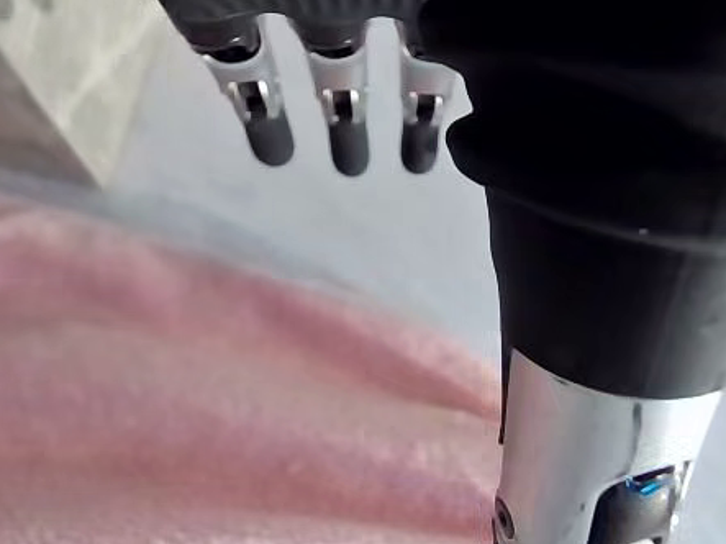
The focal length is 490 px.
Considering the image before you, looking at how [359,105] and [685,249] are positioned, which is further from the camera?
[359,105]

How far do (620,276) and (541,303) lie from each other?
1.1 cm

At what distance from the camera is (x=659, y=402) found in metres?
0.064

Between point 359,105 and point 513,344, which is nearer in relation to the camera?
point 513,344

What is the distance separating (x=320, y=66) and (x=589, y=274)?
0.120 meters

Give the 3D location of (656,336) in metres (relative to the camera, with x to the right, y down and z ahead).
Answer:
(0.036, 0.008, 0.059)

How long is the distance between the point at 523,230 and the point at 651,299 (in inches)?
0.66

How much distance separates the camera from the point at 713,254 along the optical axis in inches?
1.99

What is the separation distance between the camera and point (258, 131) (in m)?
0.193

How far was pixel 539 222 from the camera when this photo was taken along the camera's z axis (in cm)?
6.0

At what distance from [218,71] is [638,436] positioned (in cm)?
14.7

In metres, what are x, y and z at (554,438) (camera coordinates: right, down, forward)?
(0.029, 0.025, 0.074)

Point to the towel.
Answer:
(100, 480)

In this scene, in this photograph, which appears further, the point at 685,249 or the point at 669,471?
the point at 669,471

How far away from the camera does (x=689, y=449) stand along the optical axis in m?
0.071

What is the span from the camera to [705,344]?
2.34 inches

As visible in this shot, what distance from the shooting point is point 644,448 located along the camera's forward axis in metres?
0.068

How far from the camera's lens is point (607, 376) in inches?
2.55
